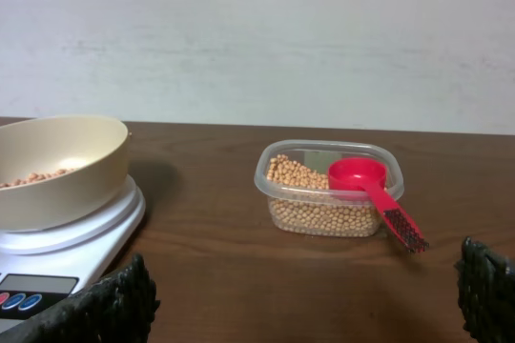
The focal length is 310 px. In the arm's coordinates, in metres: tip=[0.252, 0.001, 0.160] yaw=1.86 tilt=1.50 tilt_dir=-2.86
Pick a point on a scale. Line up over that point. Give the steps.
Scale: pixel (60, 252)
Going straight down, the gripper lands: below the picture
Error right in the picture ≈ -0.223 m
Error up in the picture ≈ 0.152 m
Picture right, in the arm's axes = (cos(yaw), sin(yaw)) = (cos(1.86), sin(1.86)) = (-0.285, 0.958)
Picture up, in the arm's axes = (-sin(yaw), cos(yaw)) = (-0.958, -0.285)
Move = error right × picture right + error up × picture up = -0.223 × (-0.285, 0.958) + 0.152 × (-0.958, -0.285) = (-0.082, -0.257) m
New position = tip + move = (0.252, 0.001) + (-0.082, -0.257) = (0.170, -0.256) m
Length of the move = √((-0.082)² + (-0.257)²) = 0.270 m
Lined up before the move (within 0.02 m)? 0.270 ≥ 0.02, so no
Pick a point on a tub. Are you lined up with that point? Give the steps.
Tub: pixel (329, 193)
Going straight down, the gripper lands: below the picture
Error right in the picture ≈ 0.034 m
Error up in the picture ≈ 0.187 m
Picture right, in the arm's axes = (cos(yaw), sin(yaw)) = (cos(1.86), sin(1.86)) = (-0.285, 0.958)
Picture up, in the arm's axes = (-sin(yaw), cos(yaw)) = (-0.958, -0.285)
Move = error right × picture right + error up × picture up = 0.034 × (-0.285, 0.958) + 0.187 × (-0.958, -0.285) = (-0.189, -0.021) m
New position = tip + move = (0.252, 0.001) + (-0.189, -0.021) = (0.063, -0.020) m
Length of the move = √((-0.189)² + (-0.021)²) = 0.190 m
Lined up (within 0.02 m)? 0.190 ≥ 0.02, so no
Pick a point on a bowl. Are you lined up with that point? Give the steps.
Bowl: pixel (51, 168)
Going straight down, the gripper lands: below the picture
Error right in the picture ≈ -0.300 m
Error up in the picture ≈ 0.265 m
Picture right, in the arm's axes = (cos(yaw), sin(yaw)) = (cos(1.86), sin(1.86)) = (-0.285, 0.958)
Picture up, in the arm's axes = (-sin(yaw), cos(yaw)) = (-0.958, -0.285)
Move = error right × picture right + error up × picture up = -0.300 × (-0.285, 0.958) + 0.265 × (-0.958, -0.285) = (-0.168, -0.363) m
New position = tip + move = (0.252, 0.001) + (-0.168, -0.363) = (0.084, -0.362) m
Length of the move = √((-0.168)² + (-0.363)²) = 0.400 m
Lined up (within 0.02 m)? 0.400 ≥ 0.02, so no
